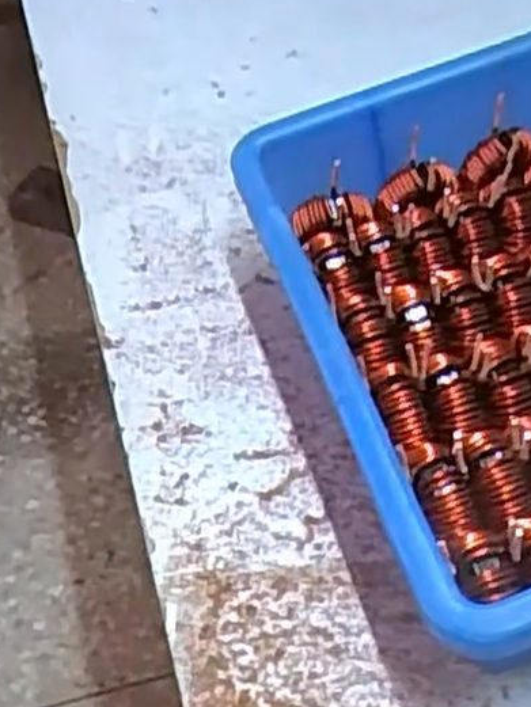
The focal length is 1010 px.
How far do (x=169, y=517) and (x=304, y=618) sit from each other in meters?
0.064

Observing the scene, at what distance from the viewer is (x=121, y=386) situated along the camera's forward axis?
0.407 metres

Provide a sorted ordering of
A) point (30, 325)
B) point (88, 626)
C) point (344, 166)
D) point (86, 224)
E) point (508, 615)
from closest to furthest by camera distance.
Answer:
point (508, 615)
point (344, 166)
point (86, 224)
point (88, 626)
point (30, 325)

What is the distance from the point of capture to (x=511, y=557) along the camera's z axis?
0.302m

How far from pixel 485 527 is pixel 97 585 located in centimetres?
95.4

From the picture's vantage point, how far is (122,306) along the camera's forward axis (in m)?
0.444

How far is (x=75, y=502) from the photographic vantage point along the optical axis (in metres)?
1.313

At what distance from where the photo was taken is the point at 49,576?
1.217 m

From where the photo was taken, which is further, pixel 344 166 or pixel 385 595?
pixel 344 166

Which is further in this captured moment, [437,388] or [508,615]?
[437,388]

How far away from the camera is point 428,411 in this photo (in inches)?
13.86

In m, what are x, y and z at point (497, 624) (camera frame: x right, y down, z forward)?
(0.063, 0.074, 0.264)

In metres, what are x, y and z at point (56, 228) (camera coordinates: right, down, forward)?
(-0.338, -0.196, 1.685)

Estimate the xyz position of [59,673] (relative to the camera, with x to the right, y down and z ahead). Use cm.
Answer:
(-23.1, 36.0, 110.3)

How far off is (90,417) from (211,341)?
100.8 cm

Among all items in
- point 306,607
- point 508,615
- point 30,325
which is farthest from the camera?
point 30,325

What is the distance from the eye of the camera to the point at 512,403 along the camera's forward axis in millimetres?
348

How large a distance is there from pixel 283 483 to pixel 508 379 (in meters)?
0.091

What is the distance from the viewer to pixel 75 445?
1.364 metres

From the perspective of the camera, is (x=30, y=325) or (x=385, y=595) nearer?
(x=385, y=595)

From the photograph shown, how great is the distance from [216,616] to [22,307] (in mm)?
1300

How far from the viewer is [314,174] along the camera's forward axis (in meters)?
0.424

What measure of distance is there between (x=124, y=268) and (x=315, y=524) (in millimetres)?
164
